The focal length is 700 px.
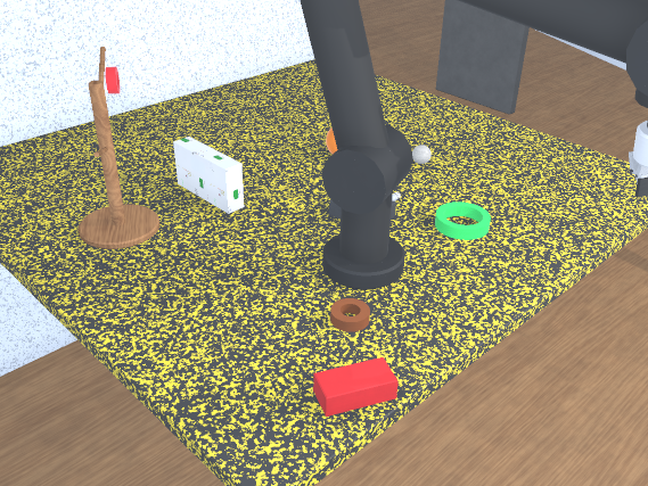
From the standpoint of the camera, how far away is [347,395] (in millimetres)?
924

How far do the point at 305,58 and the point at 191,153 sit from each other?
904mm

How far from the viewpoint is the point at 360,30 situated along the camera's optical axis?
1020mm

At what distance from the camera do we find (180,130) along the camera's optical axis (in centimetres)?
172.7

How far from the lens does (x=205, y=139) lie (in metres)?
1.684

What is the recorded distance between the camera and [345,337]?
1.072m

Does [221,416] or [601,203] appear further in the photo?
[601,203]

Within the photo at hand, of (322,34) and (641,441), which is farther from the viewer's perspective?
(641,441)

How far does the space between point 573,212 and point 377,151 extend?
549 millimetres

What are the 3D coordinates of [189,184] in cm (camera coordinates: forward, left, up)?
(145.3, 27.7, 12.0)

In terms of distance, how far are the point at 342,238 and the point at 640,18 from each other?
1.857 ft

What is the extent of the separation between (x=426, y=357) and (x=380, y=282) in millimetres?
181

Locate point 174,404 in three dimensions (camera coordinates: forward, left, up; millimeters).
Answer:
(948, 202, -219)

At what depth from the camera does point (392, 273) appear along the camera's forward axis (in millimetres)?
1176

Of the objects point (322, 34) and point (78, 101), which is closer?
point (322, 34)

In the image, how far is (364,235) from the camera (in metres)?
1.151

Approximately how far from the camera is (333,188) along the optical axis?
1109 mm
